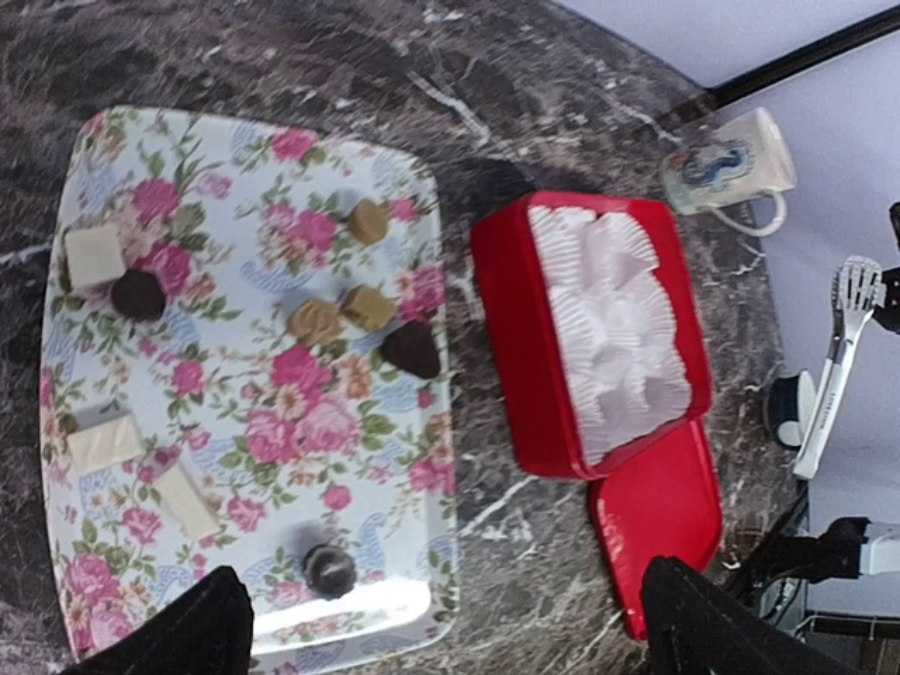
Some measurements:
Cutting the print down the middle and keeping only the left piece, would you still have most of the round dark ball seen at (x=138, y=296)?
yes
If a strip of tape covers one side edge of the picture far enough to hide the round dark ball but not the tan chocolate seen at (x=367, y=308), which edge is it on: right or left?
left
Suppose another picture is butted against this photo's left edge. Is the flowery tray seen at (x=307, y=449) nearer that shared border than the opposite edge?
yes
